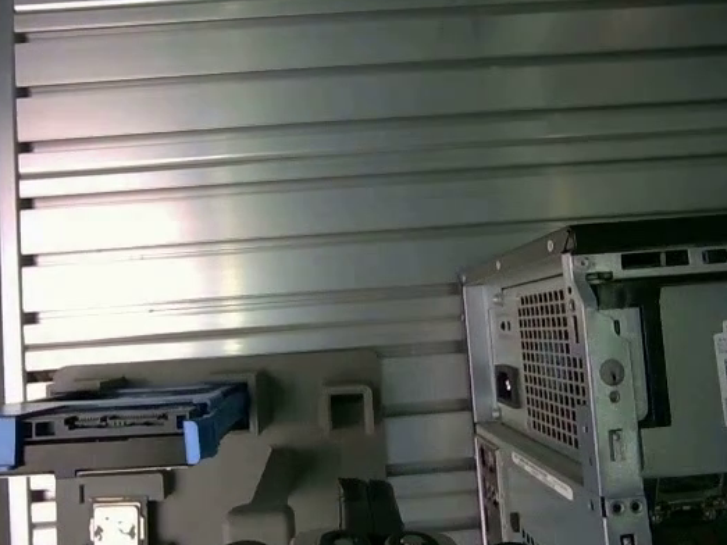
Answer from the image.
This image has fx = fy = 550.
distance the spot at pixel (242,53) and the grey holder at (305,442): That's roughly 27.3 centimetres.
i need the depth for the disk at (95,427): Around 20.8 centimetres.
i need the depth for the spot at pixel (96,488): Somewhere near 33.3 centimetres.
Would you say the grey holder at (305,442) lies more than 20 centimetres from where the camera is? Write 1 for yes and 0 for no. 1
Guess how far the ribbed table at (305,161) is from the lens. Estimated at 38.4 centimetres.
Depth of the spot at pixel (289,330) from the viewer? 37.1 centimetres.
